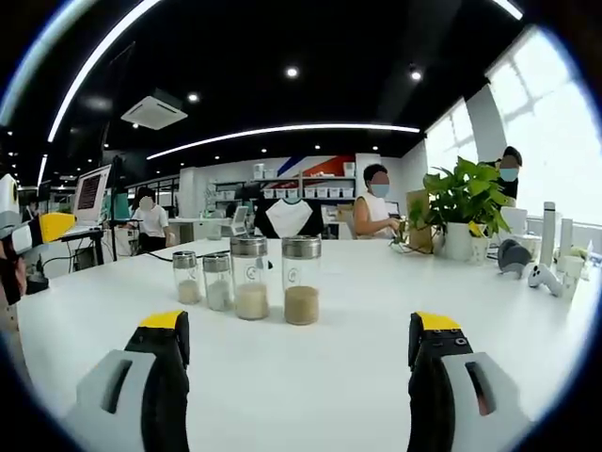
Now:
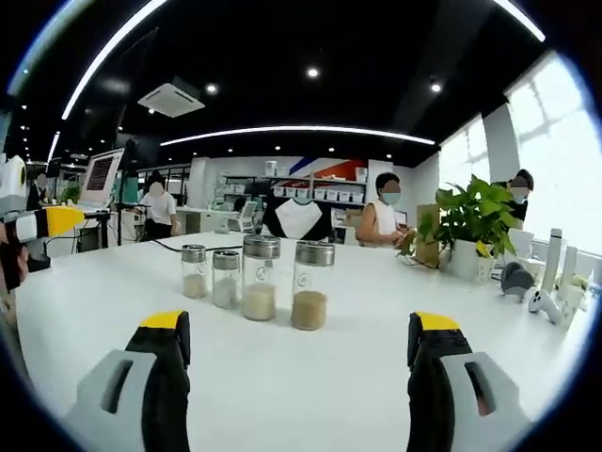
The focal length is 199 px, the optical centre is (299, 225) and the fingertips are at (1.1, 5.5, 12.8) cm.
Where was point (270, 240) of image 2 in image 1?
[256, 238]
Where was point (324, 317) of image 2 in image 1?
[318, 311]
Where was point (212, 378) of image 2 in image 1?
[210, 378]
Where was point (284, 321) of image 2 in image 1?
[278, 318]
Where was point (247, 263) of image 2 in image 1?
[237, 263]
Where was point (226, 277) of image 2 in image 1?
[217, 280]
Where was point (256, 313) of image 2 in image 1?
[249, 312]
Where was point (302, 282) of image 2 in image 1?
[292, 277]
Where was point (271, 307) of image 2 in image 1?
[264, 306]
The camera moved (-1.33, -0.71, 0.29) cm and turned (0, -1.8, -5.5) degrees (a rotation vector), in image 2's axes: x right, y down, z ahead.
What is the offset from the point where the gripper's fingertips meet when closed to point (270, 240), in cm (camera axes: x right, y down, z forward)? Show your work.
In image 1: (256, 238)
Lens distortion: small
With the camera's turn undone = (256, 238) rotated by (0, 1.8, 5.5) degrees = (261, 234)
Parallax in x = 261 − 270 = -9 px, too small to triangulate
Estimated depth ≈ 25.9 cm
Right of the camera = (x − centre x) × depth / focal length = (270 − 299) × 25.9 / 199 = -3.8 cm
Down from the camera = (y − centre y) × depth / focal length = (240 − 225) × 25.9 / 199 = 2.0 cm
From the fingertips = (right, down, depth) − fingertips = (-3.8, 2.0, 25.9) − (1.1, 5.5, 12.8) = (-4.9, -3.5, 13.1) cm
If I closed now, would that point be between the fingertips? no
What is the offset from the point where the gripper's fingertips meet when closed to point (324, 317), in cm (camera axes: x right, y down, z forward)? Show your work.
In image 1: (318, 311)
Lens distortion: small
With the camera's turn undone = (318, 311) rotated by (0, 1.8, 5.5) degrees = (316, 313)
Parallax in x = 316 − 324 = -8 px, too small to triangulate
Estimated depth ≈ 26.3 cm
Right of the camera ≈ 3.7 cm
Down from the camera ≈ 13.3 cm
From the fingertips = (right, down, depth) − fingertips = (3.7, 13.3, 26.3) − (1.1, 5.5, 12.8) = (2.6, 7.8, 13.5) cm
If I closed now, would that point be between the fingertips? no
